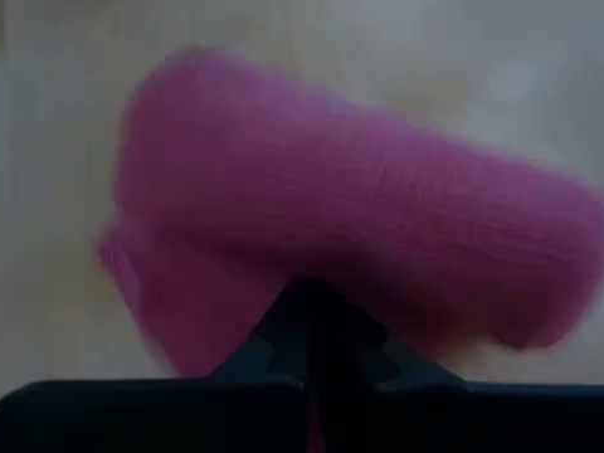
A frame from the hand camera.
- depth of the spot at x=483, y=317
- 0.100 m from the camera.
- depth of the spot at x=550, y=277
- 0.095 m from the camera.
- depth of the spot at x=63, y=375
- 0.103 m from the camera.
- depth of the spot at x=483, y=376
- 0.100 m from the camera.
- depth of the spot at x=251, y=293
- 0.103 m from the camera.
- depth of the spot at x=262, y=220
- 0.101 m from the camera.
